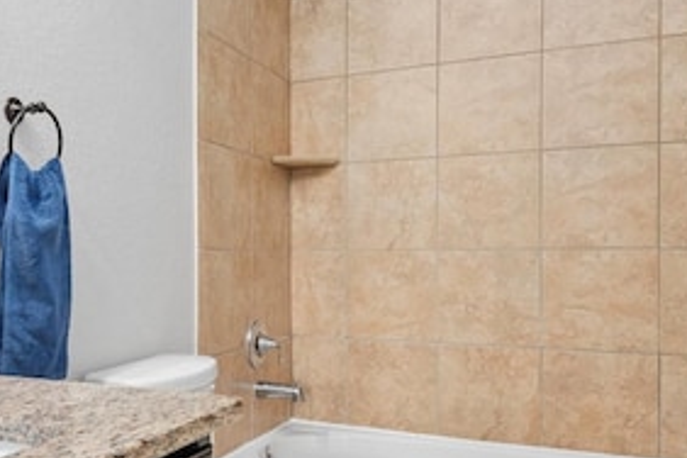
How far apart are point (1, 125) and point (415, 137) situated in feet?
5.52

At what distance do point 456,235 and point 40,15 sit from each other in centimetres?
168

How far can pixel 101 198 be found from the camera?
1.64m

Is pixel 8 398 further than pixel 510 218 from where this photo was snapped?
No

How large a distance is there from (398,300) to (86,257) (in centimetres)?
140

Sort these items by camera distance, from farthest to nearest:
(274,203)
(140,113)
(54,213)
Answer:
(274,203), (140,113), (54,213)

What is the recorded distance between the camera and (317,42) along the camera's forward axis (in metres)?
2.86

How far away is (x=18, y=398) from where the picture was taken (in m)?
0.97

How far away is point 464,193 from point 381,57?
59 cm

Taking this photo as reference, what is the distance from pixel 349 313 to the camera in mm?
2792

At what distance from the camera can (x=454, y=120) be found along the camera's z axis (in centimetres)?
270

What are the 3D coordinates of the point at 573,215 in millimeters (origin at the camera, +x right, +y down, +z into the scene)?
(737, -40, 2593)

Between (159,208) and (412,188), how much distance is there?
1123 millimetres

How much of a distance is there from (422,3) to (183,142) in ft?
3.85

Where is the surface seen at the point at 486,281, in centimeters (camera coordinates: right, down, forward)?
(47, 19, 266)

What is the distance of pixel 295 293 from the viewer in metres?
2.85

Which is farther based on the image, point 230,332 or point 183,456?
point 230,332

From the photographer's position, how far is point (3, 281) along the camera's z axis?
1.25 meters

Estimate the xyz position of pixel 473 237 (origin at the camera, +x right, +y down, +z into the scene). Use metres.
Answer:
(0.44, 0.03, 2.68)

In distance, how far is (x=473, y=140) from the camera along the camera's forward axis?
268 centimetres

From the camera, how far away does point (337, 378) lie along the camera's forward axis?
279 cm

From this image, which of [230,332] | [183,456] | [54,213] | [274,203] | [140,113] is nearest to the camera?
[183,456]

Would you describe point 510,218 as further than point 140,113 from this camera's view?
Yes
